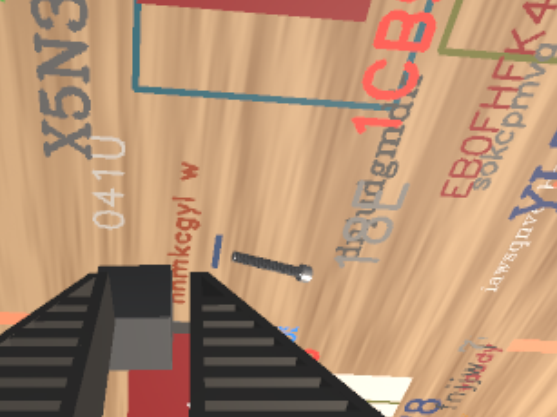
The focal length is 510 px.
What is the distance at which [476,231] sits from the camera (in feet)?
0.613

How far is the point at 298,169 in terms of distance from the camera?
16.1 cm

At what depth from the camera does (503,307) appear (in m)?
0.211

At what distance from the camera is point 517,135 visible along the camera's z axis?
0.167 m

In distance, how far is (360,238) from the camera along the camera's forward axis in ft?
0.594

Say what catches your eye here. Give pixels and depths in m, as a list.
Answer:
- cube (142, 316): 0.153 m
- bolt (274, 265): 0.177 m
